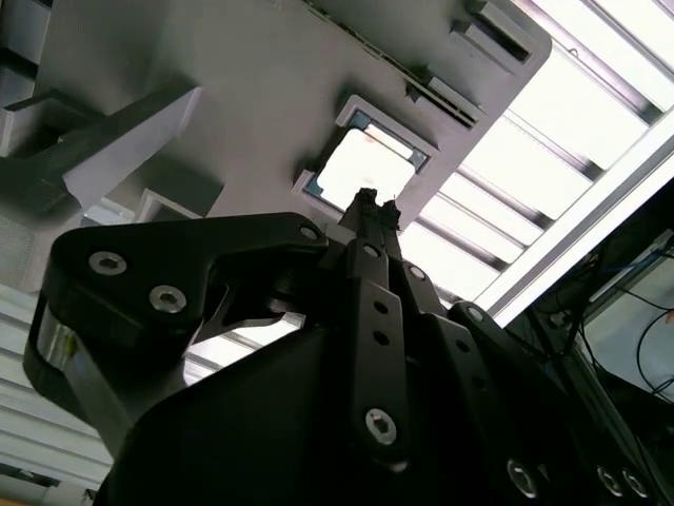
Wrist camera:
### Which of the spot at pixel (317, 201) or the spot at pixel (162, 275) is the shorter distance from the camera? Use a full sentence.
Of the spot at pixel (317, 201) and the spot at pixel (162, 275), the lower depth value goes to the spot at pixel (162, 275).

### Which of the spot at pixel (127, 295) or the spot at pixel (519, 153) is the shorter distance from the camera? Use a full sentence.
Of the spot at pixel (127, 295) and the spot at pixel (519, 153), the lower depth value goes to the spot at pixel (127, 295).

### Compute the depth of the spot at pixel (495, 177) in camera coordinates. Use a full sentence.
In camera coordinates, the spot at pixel (495, 177) has a depth of 250 mm.

### i need the depth for the spot at pixel (634, 150)
Use a full sentence.
The photo places the spot at pixel (634, 150) at a depth of 238 mm.

### Camera distance of the spot at pixel (269, 113)? Use a full sentence.
The spot at pixel (269, 113) appears at a camera distance of 226 mm.

